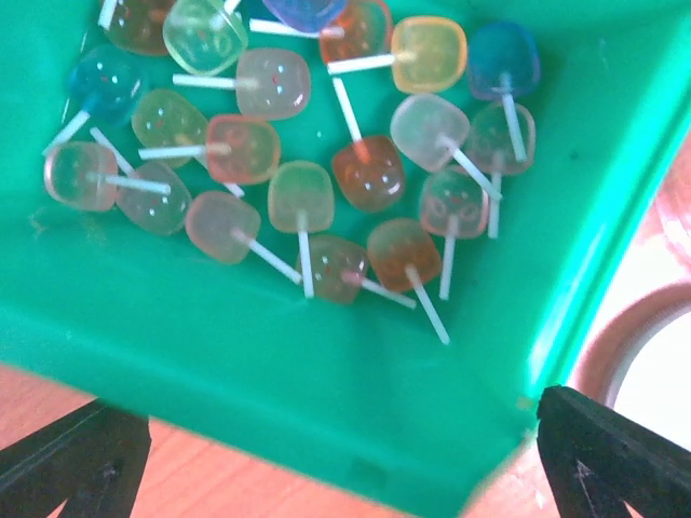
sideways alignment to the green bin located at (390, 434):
0.01 m to the right
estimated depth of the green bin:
0.08 m
